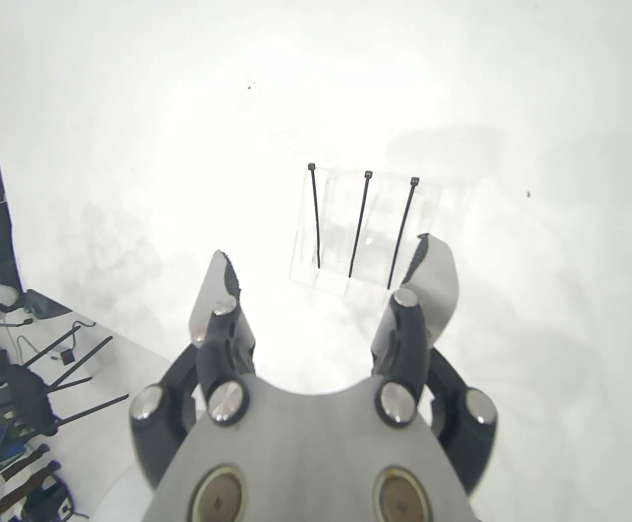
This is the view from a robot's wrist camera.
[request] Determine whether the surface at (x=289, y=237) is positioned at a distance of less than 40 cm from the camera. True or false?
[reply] True
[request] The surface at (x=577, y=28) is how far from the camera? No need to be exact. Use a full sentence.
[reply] The camera sees the surface at (x=577, y=28) at a depth of 13 cm.
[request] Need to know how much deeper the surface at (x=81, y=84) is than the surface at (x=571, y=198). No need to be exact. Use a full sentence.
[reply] The surface at (x=81, y=84) is farther from the camera than the surface at (x=571, y=198) by 14 cm.
